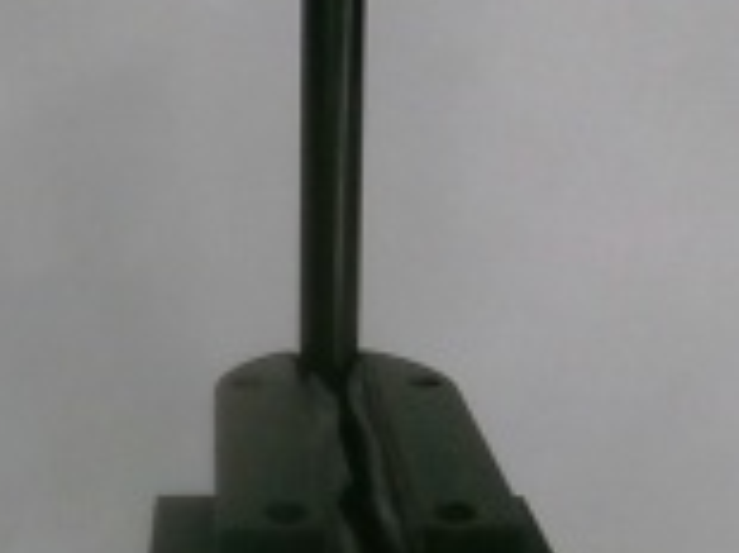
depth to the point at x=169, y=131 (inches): 6
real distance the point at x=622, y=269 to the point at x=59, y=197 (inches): 4
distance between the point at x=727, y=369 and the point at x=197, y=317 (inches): 4
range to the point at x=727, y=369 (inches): 7
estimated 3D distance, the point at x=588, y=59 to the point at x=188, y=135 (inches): 3
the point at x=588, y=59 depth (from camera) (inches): 8
